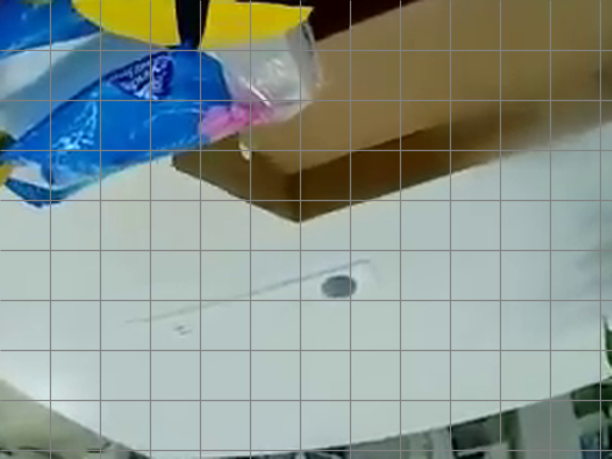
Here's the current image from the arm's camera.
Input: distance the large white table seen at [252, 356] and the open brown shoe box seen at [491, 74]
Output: 491 mm
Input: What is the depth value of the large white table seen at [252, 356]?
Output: 630 mm
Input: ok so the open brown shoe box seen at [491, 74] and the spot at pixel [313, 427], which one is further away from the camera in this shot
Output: the spot at pixel [313, 427]
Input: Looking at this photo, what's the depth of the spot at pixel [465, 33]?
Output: 237 mm
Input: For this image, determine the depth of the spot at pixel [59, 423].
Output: 2822 mm
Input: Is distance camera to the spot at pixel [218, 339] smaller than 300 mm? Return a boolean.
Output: false
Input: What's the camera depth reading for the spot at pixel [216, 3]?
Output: 83 mm
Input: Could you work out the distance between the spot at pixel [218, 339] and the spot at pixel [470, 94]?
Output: 445 mm
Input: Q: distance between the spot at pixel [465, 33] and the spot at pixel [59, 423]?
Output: 3563 mm
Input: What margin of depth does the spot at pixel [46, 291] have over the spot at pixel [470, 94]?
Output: 196 mm
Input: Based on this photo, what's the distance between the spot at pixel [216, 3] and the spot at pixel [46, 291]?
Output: 535 mm
